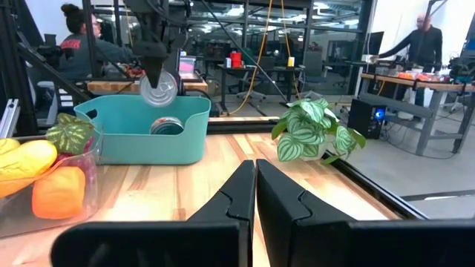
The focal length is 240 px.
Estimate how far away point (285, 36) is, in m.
4.612
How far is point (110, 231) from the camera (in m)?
0.035
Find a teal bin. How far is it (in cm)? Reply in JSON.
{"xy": [141, 141], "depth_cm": 48.2}
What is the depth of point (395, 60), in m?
3.541
